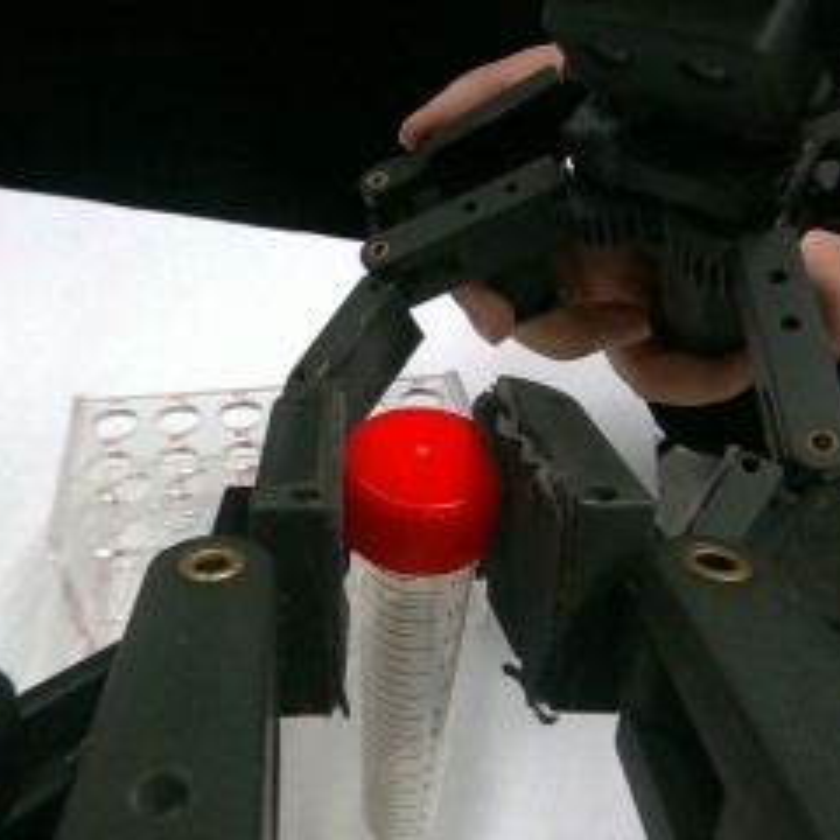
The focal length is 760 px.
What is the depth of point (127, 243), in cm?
53.3
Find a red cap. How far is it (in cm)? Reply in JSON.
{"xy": [421, 498], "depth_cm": 8.2}
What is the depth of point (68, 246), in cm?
53.0
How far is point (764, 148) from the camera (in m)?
0.15
